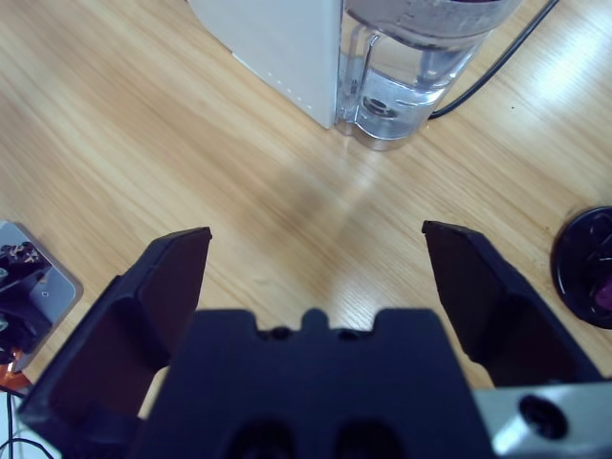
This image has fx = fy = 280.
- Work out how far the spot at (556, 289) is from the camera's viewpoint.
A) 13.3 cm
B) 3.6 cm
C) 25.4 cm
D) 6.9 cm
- C)
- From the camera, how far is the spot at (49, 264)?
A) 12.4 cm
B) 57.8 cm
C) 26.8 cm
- C)
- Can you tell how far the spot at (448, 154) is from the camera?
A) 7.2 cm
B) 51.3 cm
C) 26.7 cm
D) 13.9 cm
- C)
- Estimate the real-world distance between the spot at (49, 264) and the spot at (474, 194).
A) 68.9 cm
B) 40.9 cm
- B)
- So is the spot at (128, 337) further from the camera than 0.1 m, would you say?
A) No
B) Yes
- A)
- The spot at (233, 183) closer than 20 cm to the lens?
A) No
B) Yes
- A)
